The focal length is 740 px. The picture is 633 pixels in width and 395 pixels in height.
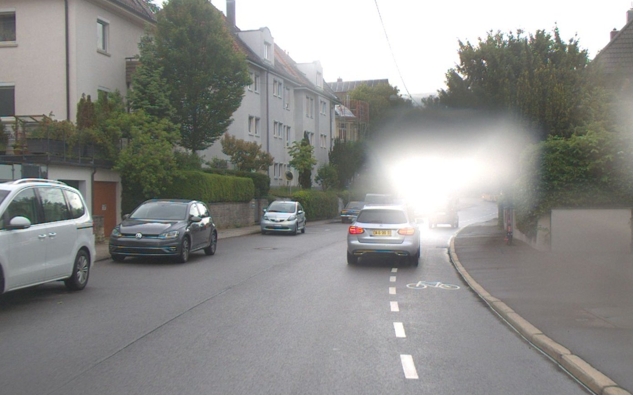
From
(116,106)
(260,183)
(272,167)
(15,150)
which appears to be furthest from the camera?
(272,167)

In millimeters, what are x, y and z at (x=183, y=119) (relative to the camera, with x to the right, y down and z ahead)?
(-6146, -3430, 34525)

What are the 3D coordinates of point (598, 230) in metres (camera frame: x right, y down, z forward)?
(8.20, 0.90, 21.04)

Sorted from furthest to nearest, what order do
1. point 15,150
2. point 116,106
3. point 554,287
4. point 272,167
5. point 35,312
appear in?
point 272,167 → point 116,106 → point 15,150 → point 554,287 → point 35,312

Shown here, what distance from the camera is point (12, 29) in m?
36.7

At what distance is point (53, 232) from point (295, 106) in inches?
1981

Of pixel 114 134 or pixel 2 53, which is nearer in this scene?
pixel 114 134

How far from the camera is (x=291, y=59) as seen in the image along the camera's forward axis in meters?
66.8

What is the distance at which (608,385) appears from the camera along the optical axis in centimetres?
588

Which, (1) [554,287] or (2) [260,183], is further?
(2) [260,183]

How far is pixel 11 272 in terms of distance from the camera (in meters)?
9.82

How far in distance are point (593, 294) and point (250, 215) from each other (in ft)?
95.5

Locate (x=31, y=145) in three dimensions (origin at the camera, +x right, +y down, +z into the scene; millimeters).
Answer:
(-10827, -1886, 28691)

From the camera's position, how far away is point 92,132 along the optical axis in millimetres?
28020

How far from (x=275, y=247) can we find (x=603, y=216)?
9974 mm

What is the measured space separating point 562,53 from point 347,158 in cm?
3242

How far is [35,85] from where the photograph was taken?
1268 inches

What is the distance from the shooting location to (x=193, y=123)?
118 feet

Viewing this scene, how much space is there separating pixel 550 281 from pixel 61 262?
8277 mm

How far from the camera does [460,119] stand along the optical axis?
30.1m

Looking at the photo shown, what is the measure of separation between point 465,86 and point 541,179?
8540mm

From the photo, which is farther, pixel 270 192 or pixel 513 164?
pixel 270 192

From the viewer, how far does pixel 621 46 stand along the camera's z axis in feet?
142
